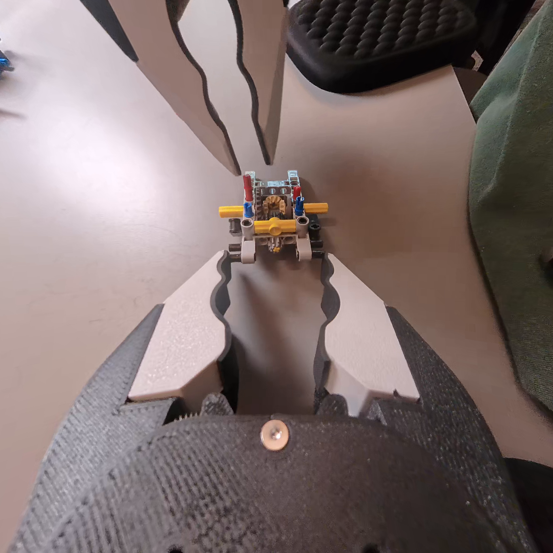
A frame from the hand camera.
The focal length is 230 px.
Operator: Where along the depth axis is the beige worktop located at (90, 209), counting from the camera in mm?
Robot: Maybe 174 mm.
Operator: So how far away from us is the surface at (509, 213) in this picture in mm?
Robot: That's 143 mm.
Operator: What's the range from the camera to the surface at (96, 134) in mm?
Robot: 198 mm.
